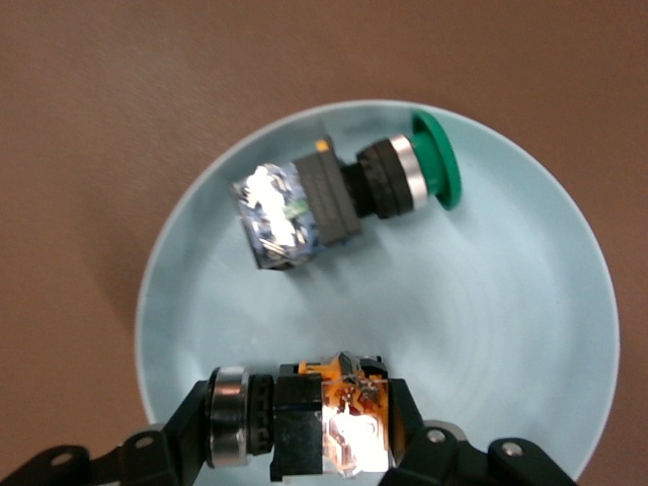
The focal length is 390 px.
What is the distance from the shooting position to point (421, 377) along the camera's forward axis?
0.542 ft

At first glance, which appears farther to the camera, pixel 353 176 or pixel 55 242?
pixel 55 242

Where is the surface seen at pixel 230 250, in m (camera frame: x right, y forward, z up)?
(-0.041, 0.166, -0.001)

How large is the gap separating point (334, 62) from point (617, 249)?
0.477 feet

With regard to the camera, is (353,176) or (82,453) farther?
(353,176)

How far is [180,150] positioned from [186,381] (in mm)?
99

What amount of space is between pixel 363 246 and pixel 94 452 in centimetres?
14.9

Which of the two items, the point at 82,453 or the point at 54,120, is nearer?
the point at 82,453

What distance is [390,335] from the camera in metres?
0.166

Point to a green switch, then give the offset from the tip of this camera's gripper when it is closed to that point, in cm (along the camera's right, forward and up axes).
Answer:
(354, 198), offset (2.0, -2.2, 8.0)

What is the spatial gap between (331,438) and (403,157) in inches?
3.98

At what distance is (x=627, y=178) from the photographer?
0.544 feet

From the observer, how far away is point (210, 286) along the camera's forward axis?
166 millimetres

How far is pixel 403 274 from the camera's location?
0.165m

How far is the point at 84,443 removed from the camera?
17.2 cm

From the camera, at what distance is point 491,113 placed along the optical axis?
16.7cm

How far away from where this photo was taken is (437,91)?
168mm

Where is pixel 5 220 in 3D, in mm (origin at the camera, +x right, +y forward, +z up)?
(-143, 173, 12)
